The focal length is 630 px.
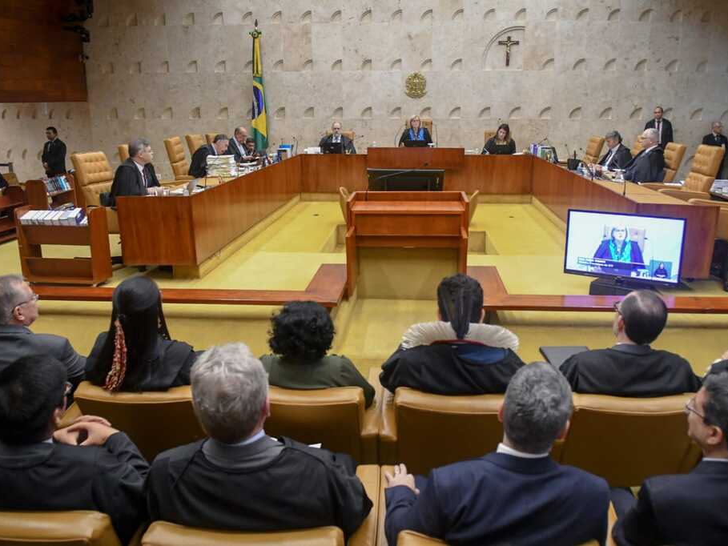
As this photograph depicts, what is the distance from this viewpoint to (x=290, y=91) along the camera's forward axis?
11.5m

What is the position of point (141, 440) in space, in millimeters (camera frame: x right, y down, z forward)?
(-785, 592, 2239)

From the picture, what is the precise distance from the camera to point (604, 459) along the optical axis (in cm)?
211

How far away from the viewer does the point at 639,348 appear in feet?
7.29

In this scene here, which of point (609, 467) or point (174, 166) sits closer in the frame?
point (609, 467)

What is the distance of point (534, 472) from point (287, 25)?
36.3ft

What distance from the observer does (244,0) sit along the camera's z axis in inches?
440

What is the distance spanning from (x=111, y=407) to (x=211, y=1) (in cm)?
1073

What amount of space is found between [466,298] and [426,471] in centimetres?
64

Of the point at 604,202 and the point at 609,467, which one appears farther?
the point at 604,202

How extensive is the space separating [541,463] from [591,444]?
786mm

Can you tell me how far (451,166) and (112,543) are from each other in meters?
7.80

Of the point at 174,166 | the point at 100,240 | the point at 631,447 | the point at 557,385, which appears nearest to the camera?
the point at 557,385

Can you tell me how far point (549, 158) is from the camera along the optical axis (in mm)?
8535

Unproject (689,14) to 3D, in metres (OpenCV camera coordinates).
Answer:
(5.47, -4.34, 10.40)

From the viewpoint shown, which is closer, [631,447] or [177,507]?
[177,507]

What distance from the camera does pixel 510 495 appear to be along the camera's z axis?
1.36 meters

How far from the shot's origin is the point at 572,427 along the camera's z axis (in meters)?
2.04

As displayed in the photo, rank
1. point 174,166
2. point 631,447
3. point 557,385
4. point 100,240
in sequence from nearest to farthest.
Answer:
point 557,385 → point 631,447 → point 100,240 → point 174,166

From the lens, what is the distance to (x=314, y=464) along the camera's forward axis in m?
1.54

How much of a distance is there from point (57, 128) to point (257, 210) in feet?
23.3

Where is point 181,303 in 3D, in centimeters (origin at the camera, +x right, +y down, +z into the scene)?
(-134, 23, 464)

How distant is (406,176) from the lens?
690 cm
